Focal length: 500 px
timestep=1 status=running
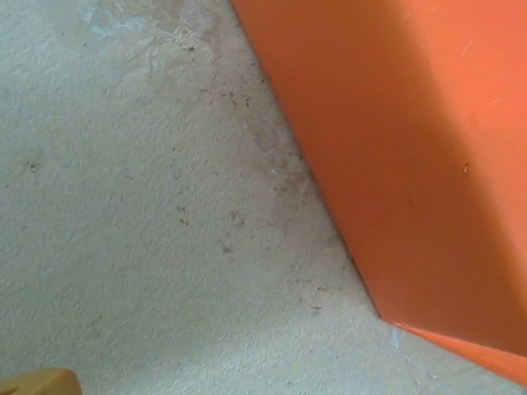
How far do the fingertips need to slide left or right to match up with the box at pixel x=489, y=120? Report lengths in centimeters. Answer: right by 4.0 cm
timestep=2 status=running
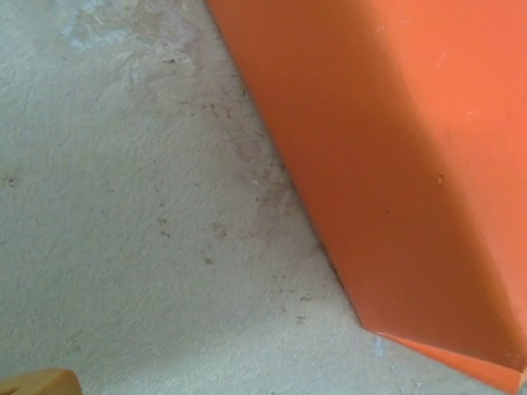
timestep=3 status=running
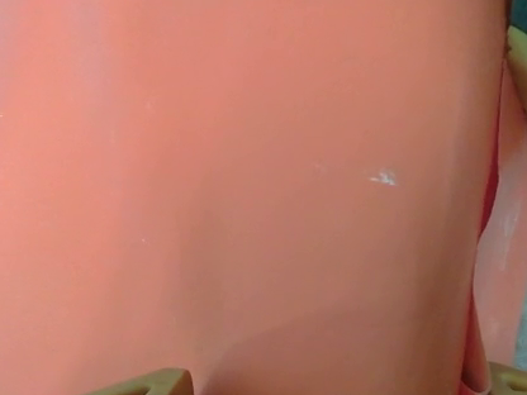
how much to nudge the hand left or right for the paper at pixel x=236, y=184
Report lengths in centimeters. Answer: left by 1.7 cm
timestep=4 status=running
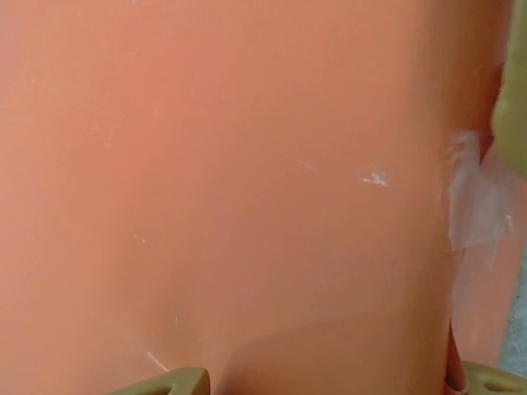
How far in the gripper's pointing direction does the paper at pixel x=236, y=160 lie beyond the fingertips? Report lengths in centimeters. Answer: 2.3 cm
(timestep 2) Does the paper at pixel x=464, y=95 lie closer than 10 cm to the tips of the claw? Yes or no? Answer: yes
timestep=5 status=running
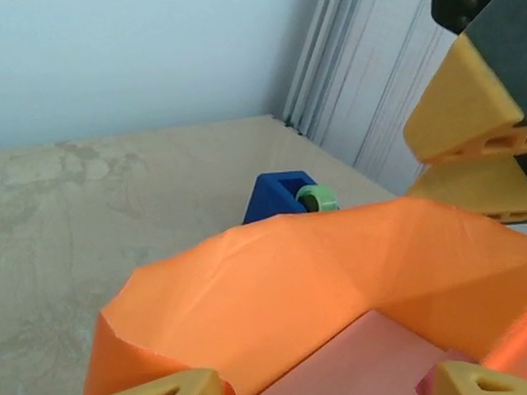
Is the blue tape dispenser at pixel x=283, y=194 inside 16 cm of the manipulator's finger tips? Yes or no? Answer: no
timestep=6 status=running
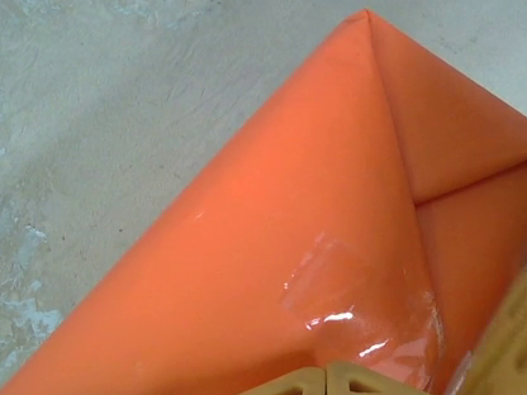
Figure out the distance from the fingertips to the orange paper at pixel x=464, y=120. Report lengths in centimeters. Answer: 6.7 cm
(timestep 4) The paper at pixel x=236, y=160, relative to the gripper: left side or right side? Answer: left
